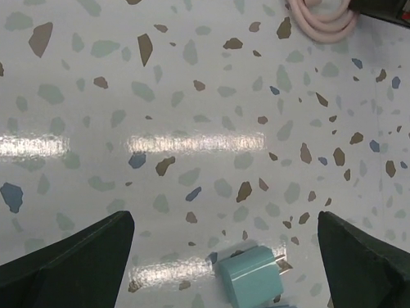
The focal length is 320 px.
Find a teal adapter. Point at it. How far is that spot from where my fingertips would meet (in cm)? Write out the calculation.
Where the fingertips would meet: pixel (223, 218), depth ≈ 14.8 cm
Teal adapter: pixel (251, 277), depth ≈ 25.7 cm
Forward = object depth - fingertip depth = 25.7 - 14.8 = 10.9 cm
Right of the fingertips ≈ 1.6 cm
Down from the fingertips ≈ 6.6 cm
Distance = sqrt(forward^2 + right^2 + down^2) = sqrt(10.9^2 + 1.6^2 + 6.6^2) = 12.8 cm
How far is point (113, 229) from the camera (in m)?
0.126
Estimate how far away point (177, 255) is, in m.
0.263
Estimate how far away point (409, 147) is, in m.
0.365
